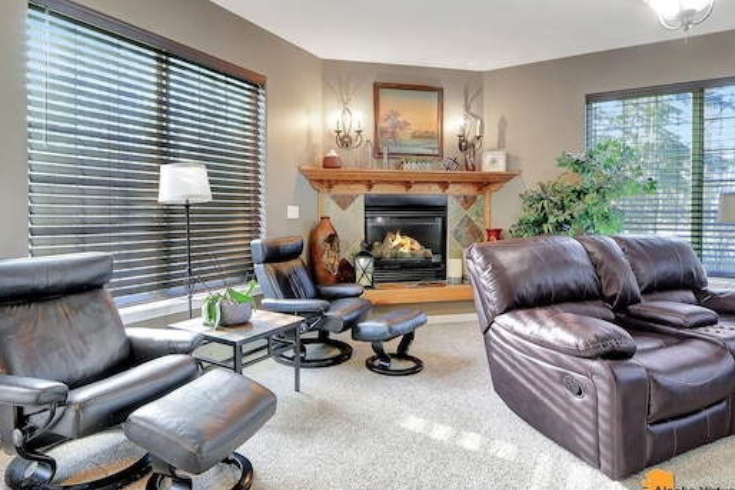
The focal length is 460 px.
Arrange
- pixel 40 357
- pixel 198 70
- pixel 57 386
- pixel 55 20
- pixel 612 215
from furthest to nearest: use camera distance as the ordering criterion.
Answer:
pixel 612 215 > pixel 198 70 > pixel 55 20 > pixel 40 357 > pixel 57 386

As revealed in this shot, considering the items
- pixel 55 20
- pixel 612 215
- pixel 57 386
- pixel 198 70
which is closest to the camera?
pixel 57 386

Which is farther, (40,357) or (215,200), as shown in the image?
(215,200)

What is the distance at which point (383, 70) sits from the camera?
16.5 feet

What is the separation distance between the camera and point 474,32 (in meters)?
4.21

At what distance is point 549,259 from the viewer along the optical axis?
9.71 ft

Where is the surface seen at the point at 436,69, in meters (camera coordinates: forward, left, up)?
(5.22, -0.78, 2.01)

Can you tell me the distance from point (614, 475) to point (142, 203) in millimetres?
3114

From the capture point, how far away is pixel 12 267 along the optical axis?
2.07 meters

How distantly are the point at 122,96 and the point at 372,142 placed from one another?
106 inches

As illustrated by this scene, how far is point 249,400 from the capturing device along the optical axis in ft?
6.48

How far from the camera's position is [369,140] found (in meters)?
5.03

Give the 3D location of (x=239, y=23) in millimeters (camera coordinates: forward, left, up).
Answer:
(3772, 1093, 1890)

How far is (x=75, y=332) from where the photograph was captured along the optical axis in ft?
7.47

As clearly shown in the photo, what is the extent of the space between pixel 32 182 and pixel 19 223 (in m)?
0.25

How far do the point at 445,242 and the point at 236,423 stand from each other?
3.82 metres

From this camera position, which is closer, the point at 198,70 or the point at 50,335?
the point at 50,335

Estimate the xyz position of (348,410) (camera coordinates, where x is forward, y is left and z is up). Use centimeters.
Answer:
(285, 12, -100)

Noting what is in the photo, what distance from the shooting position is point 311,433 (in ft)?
8.37

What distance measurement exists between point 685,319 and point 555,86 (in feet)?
10.5

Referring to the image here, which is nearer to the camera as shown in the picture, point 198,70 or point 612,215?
point 198,70

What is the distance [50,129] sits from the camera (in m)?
2.55

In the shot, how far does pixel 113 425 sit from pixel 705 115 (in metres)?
5.41
